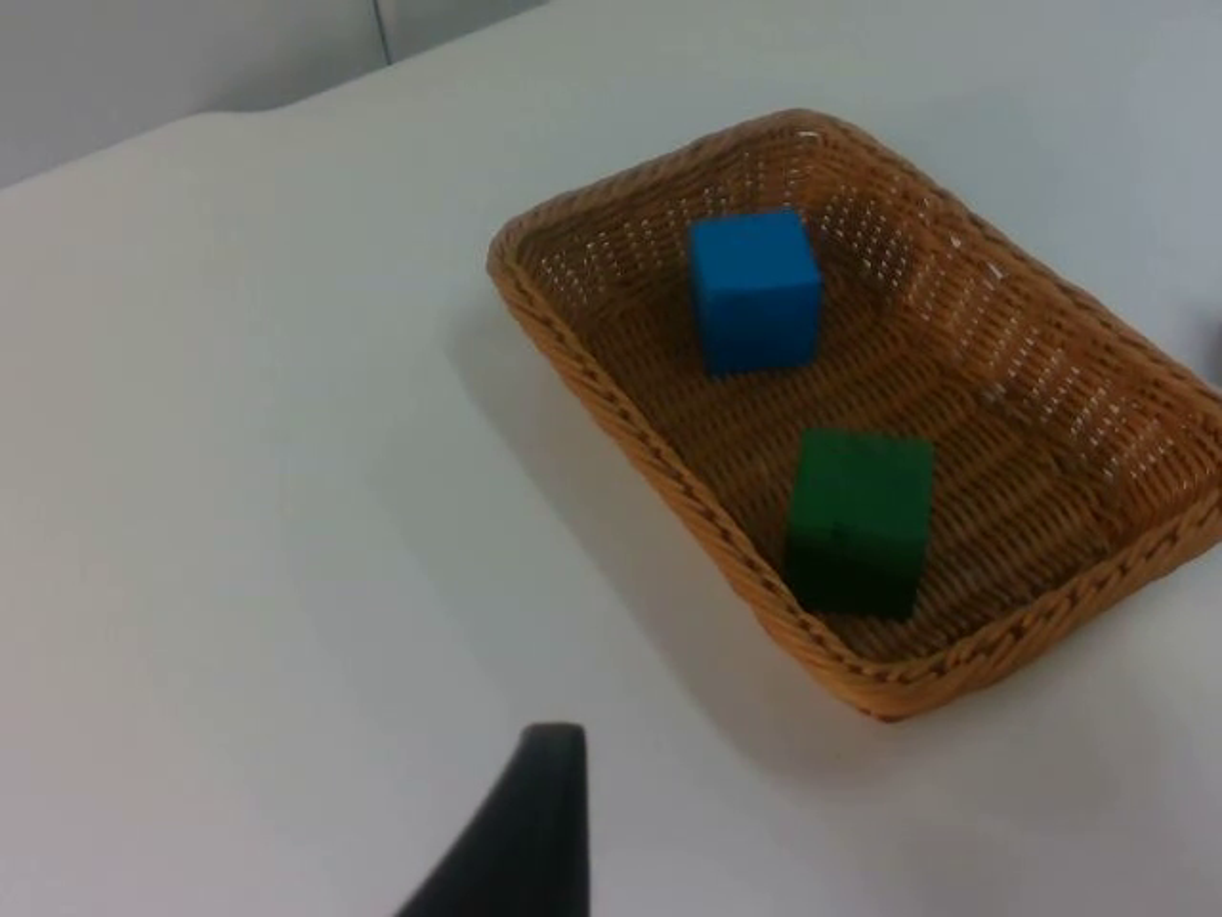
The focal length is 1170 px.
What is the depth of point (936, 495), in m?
0.485
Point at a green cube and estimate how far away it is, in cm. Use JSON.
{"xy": [863, 491], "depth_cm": 42.3}
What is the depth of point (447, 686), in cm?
45.0
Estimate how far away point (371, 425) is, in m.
0.541
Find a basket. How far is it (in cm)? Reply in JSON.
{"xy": [1079, 444], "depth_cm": 48.6}
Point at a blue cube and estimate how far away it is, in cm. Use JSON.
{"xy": [757, 285], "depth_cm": 49.8}
